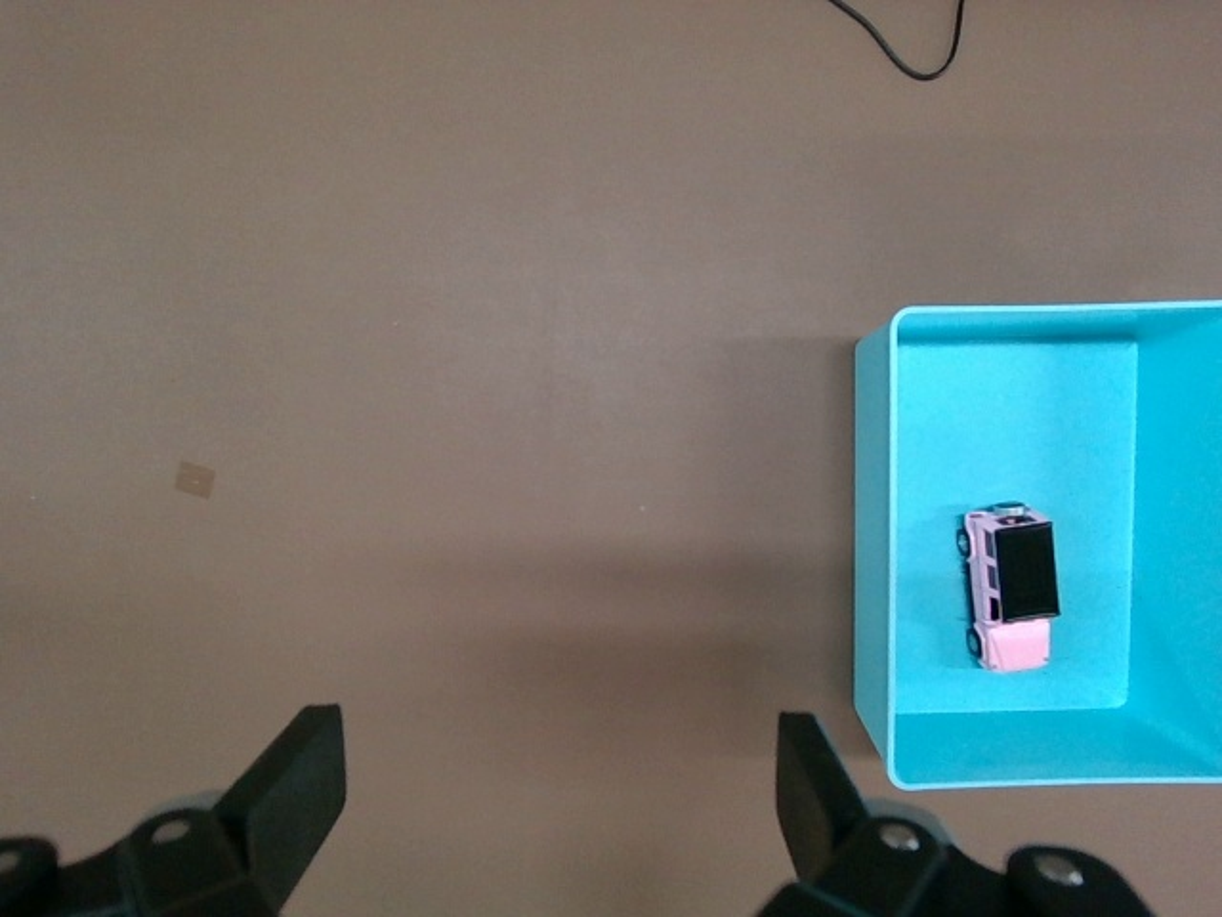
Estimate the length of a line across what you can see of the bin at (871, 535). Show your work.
Real size ≈ 31.4 cm
Edges: (1037, 306), (1037, 784)
Apparent size = 784 − 306 = 478 px
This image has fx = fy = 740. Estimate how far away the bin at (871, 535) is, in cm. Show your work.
Depth = focal length × real size ÷ apparent size = 740 × 31.4 ÷ 478 = 48.6 cm
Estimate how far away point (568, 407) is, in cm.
56.8
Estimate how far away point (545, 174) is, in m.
0.555
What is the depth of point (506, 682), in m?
0.583
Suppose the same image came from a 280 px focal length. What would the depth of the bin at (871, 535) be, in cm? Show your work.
Depth = focal length × real size ÷ apparent size = 280 × 31.4 ÷ 478 = 18.4 cm
